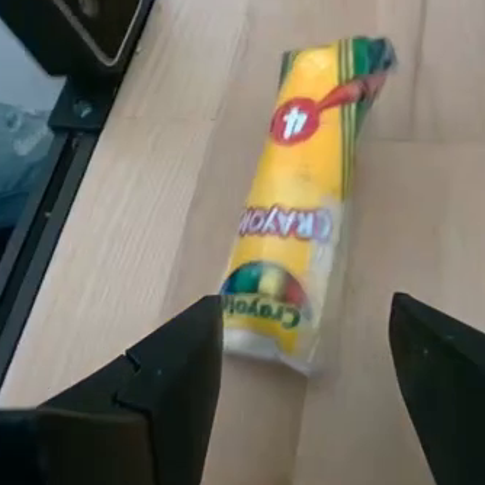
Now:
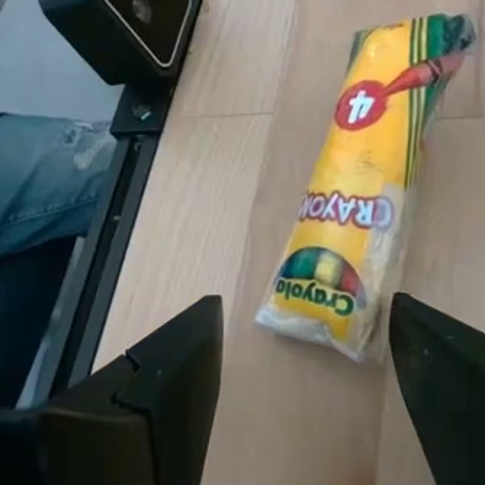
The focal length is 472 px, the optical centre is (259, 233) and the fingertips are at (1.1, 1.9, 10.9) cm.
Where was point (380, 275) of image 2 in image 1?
[323, 286]
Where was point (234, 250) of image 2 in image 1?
[168, 257]
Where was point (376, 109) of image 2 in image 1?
[310, 125]
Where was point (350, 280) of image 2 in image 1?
[295, 293]
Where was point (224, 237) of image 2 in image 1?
[158, 243]
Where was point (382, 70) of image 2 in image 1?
[313, 88]
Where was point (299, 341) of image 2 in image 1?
[238, 358]
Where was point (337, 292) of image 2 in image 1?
[283, 305]
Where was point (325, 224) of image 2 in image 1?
[266, 238]
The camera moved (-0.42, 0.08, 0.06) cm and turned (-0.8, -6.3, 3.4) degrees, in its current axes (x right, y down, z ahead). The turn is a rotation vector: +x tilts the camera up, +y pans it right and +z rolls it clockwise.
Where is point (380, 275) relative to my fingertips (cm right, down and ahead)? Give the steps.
In image 1: (323, 286)
Lens distortion: small
Corrected for the turn = (323, 286) rotated by (0.8, 6.3, -3.4) degrees = (380, 275)
Parallax in x = 380 − 380 = 0 px, too small to triangulate
Depth ≈ 10.9 cm
Right of the camera = (x − centre x) × depth / focal length = (380 − 259) × 10.9 / 472 = 2.8 cm
Down from the camera = (y − centre y) × depth / focal length = (275 − 233) × 10.9 / 472 = 1.0 cm
From the fingertips = (right, down, depth) − fingertips = (2.8, 1.0, 10.9) − (1.1, 1.9, 10.9) = (1.7, -0.9, 0.0) cm
If I closed now, would that point be between the fingertips? yes
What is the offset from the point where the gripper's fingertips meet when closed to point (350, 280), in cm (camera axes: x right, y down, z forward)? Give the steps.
In image 1: (295, 293)
Lens distortion: small
Corrected for the turn = (295, 293) rotated by (0.8, 6.3, -3.4) degrees = (351, 283)
Parallax in y = 283 − 280 = 3 px, too small to triangulate
Depth ≈ 11.0 cm
Right of the camera = (x − centre x) × depth / focal length = (350 − 259) × 11.0 / 472 = 2.1 cm
Down from the camera = (y − centre y) × depth / focal length = (280 − 233) × 11.0 / 472 = 1.1 cm
From the fingertips = (right, down, depth) − fingertips = (2.1, 1.1, 11.0) − (1.1, 1.9, 10.9) = (1.0, -0.8, 0.1) cm
If I closed now, would that point be between the fingertips? yes
